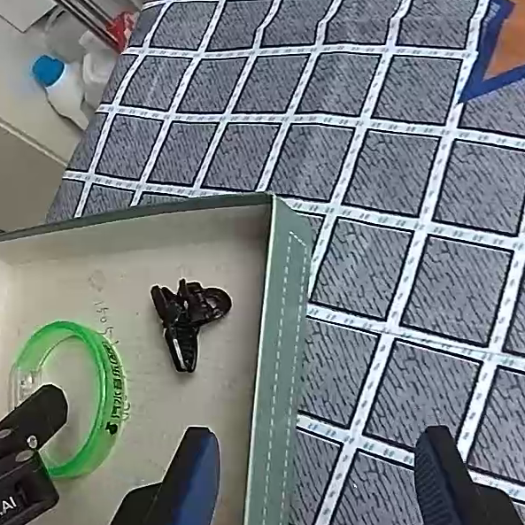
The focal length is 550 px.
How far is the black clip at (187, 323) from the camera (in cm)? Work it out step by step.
Real span ~ 2.9 cm
Opposite edges: (163, 332), (229, 310)
Apparent span = sqrt((229 - 163)**2 + (332 - 310)**2) = 70 px
Depth = focal length * real span / apparent span = 550 * 2.9 / 70 = 22.8 cm
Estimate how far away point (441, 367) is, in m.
0.192
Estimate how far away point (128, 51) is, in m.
0.302
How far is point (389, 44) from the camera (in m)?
0.238
